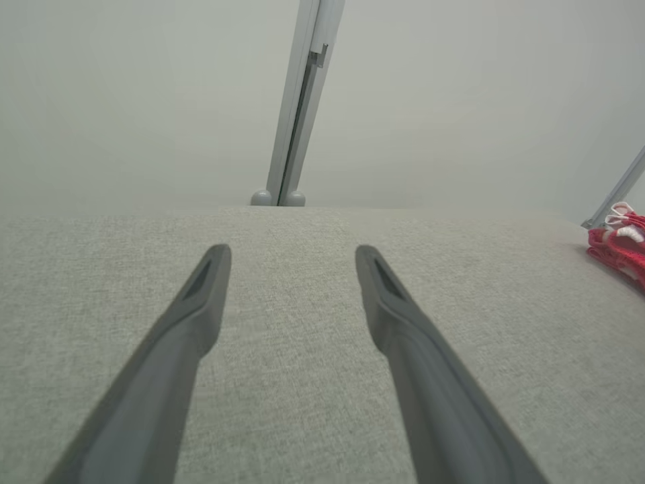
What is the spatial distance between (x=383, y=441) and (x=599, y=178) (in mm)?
1260

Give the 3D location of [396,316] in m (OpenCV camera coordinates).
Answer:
(0.017, 0.017, 0.076)

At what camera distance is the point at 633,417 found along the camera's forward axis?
196 mm

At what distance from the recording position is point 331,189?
694 millimetres

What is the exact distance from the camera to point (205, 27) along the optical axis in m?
0.447

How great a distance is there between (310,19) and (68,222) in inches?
17.89

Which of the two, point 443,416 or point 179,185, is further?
point 179,185

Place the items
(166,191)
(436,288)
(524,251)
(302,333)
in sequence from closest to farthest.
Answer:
(302,333) → (436,288) → (524,251) → (166,191)

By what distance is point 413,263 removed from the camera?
0.914ft

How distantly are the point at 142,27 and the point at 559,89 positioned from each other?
34.22 inches

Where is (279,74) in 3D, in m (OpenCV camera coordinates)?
(-0.070, -0.272, 0.523)

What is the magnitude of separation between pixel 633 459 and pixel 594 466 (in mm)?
30

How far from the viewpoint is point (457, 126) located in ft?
2.358

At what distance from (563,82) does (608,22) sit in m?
0.144

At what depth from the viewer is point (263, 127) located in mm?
562

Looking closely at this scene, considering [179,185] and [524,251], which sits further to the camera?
[179,185]

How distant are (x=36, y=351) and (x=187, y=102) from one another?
1.471ft

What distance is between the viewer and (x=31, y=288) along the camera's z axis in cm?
17.2

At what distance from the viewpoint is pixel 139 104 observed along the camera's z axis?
0.470m

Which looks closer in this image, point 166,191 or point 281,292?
point 281,292

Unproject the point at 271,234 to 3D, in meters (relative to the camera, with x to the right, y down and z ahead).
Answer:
(-0.042, -0.007, 0.272)

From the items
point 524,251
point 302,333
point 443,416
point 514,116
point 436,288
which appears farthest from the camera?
point 514,116

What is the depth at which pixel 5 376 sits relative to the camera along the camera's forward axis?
0.429 ft
